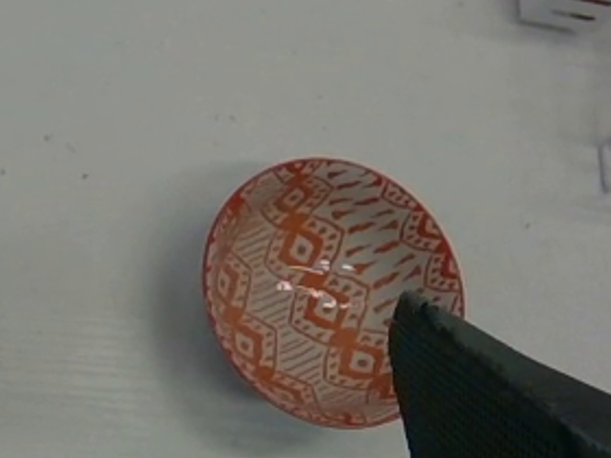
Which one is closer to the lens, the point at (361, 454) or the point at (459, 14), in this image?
the point at (361, 454)
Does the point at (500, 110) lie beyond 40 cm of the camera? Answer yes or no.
yes
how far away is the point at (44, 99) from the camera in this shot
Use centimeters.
approximately 40.0 cm
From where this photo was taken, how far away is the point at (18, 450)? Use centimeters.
approximately 34.9 cm
